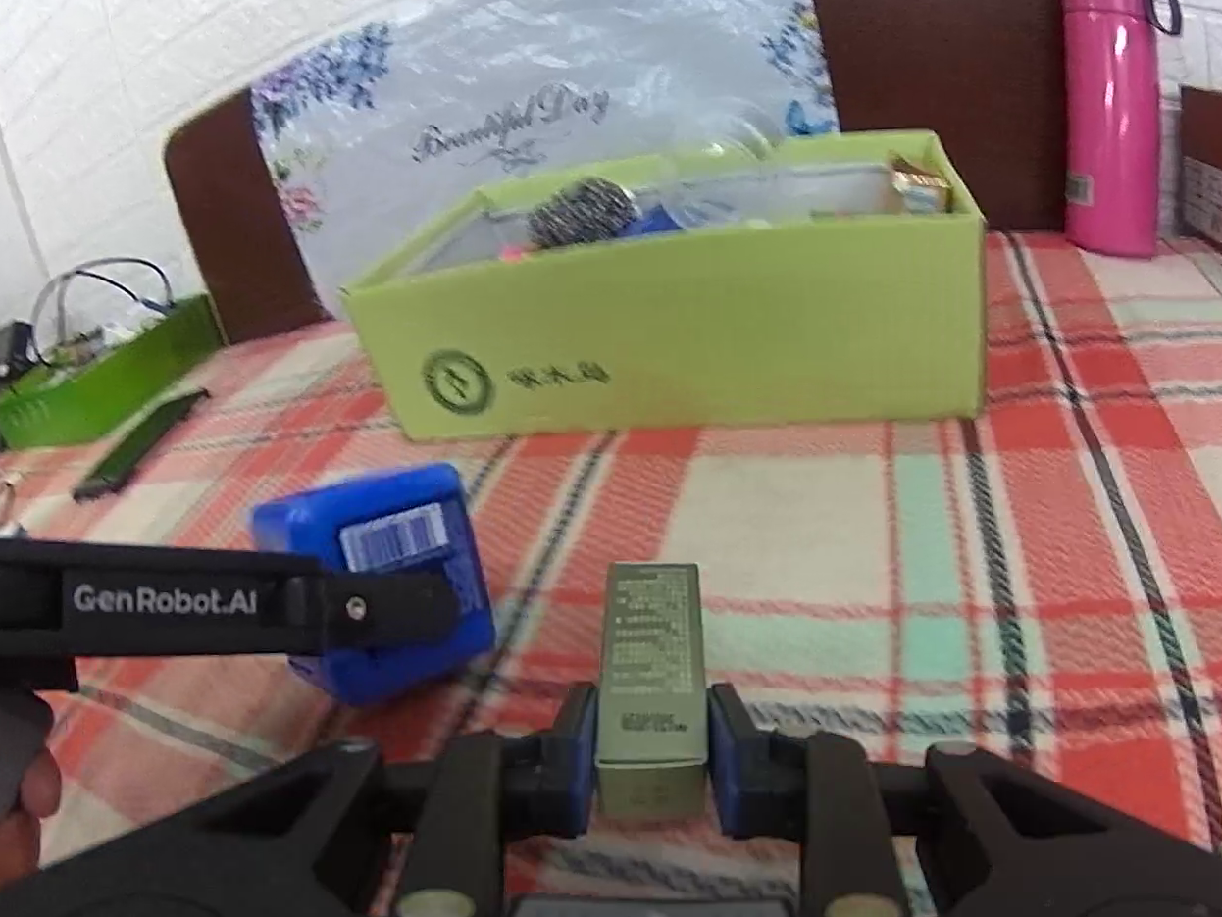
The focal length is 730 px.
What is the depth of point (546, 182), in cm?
40.8
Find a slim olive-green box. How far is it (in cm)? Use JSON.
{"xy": [652, 673], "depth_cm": 13.6}
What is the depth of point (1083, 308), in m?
0.324
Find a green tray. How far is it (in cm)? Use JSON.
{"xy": [108, 369], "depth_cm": 56.7}
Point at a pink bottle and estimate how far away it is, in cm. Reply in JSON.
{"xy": [1113, 94], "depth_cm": 31.5}
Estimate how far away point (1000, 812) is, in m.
0.070
